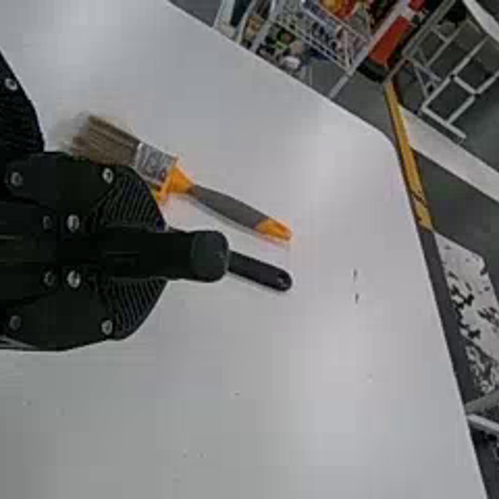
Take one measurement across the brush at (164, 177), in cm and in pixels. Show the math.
Actual span ~ 18.9 cm
Edges: (82, 130), (256, 231)
Span in pixels = sqrt((256 - 82)**2 + (231 - 130)**2) = 201 px
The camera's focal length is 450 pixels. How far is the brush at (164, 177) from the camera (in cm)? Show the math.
Depth = focal length * actual span / span in pixels = 450 * 18.9 / 201 = 42.3 cm
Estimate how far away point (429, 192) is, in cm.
271.5
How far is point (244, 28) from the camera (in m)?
1.798
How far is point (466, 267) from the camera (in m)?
2.401
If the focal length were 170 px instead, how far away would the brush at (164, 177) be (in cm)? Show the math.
Depth = focal length * actual span / span in pixels = 170 * 18.9 / 201 = 16.0 cm
